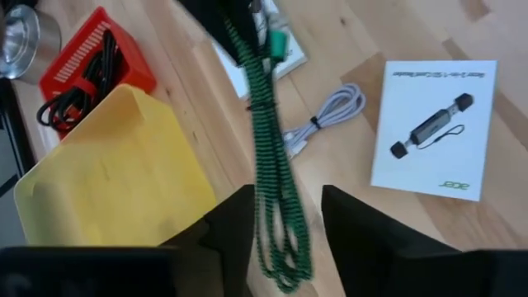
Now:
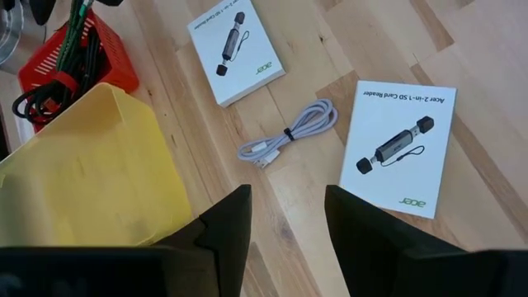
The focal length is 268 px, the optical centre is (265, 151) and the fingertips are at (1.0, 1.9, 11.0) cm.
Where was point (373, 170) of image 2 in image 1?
[408, 154]
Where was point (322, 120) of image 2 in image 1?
[350, 106]
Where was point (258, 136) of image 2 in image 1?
[283, 127]
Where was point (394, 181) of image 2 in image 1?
[432, 164]
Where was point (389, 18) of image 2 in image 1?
out of view
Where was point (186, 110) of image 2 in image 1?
[206, 107]
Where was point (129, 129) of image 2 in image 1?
[151, 129]
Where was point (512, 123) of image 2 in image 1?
out of view
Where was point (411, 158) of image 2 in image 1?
[449, 139]
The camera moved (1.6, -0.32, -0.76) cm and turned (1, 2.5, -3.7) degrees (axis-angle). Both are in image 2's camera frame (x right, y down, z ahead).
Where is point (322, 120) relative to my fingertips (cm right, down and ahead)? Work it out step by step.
Match in image 1: (350, 106)
Lens distortion: small
With the camera's turn undone = (350, 106) rotated by (-1, -2.5, 3.7) degrees = (340, 116)
Disparity in x = 340 - 322 = 18 px
Pixels from centre = 340 - 265 = 75 px
Depth = (focal length * move right - pixels from centre * move ahead) / disparity = (268 * 1.6 - 75 * (-0.76)) / 18 = (428.8 - (-57)) / 18 = 485.8 / 18 = 27.0 cm
Right of the camera = (x - centre x) * depth / focal length = (322 - 265) * 27.0 / 268 = 5.7 cm
Down from the camera = (y - centre y) * depth / focal length = (120 - 151) * 27.0 / 268 = -3.1 cm
From the fingertips = (right, down, depth) - fingertips = (5.7, -3.1, 27.0) - (1.0, 1.9, 11.0) = (4.7, -5.0, 16.0) cm
Would the fingertips close on that exact spot? no
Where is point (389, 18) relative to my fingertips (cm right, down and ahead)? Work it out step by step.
Match in image 1: out of view, so can't triangulate
Depth by eye ~ 26.9 cm
Right of the camera ~ 12.6 cm
Down from the camera ~ -13.5 cm
From the fingertips = (right, down, depth) - fingertips = (12.6, -13.5, 26.9) - (1.0, 1.9, 11.0) = (11.6, -15.4, 15.9) cm
Would the fingertips close on that exact spot? no
